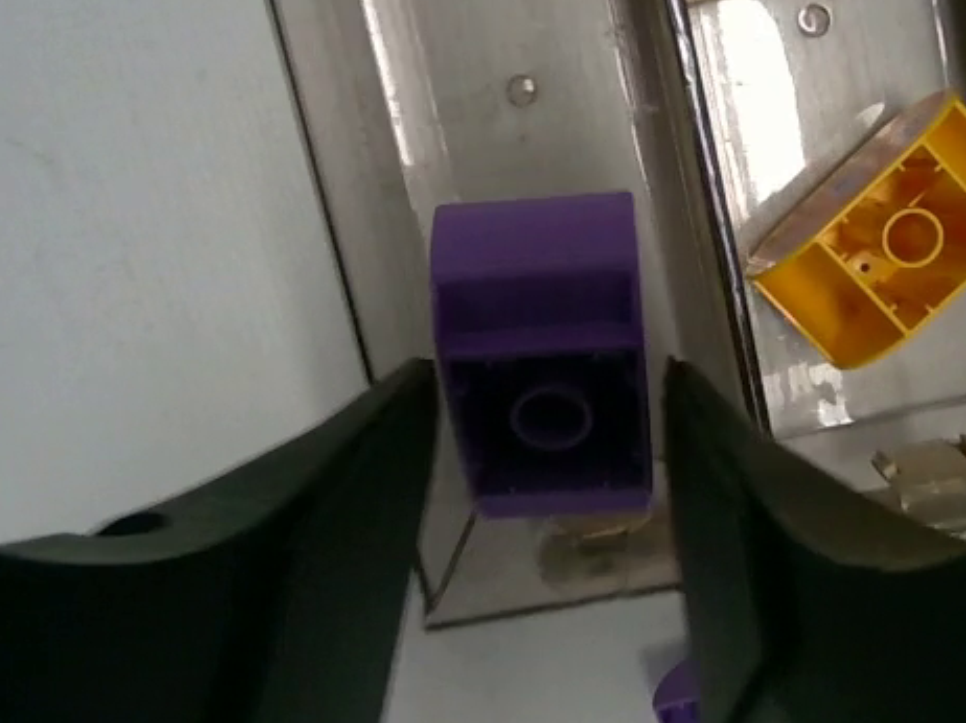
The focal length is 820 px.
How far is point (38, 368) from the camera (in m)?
0.240
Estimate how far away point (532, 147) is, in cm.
22.2
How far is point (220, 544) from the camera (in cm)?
6.6
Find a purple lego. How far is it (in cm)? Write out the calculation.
Position in the image: (534, 276)
Edge pixels: (530, 202), (550, 515)
Size in pixels = √((550 - 530)² + (515 - 202)²) = 314 px
Physical size ≈ 5.9 cm
Depth = focal length × physical size / size in pixels = 820 × 5.9 / 314 = 15.4 cm
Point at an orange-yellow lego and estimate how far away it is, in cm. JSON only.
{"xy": [929, 201], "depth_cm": 18.1}
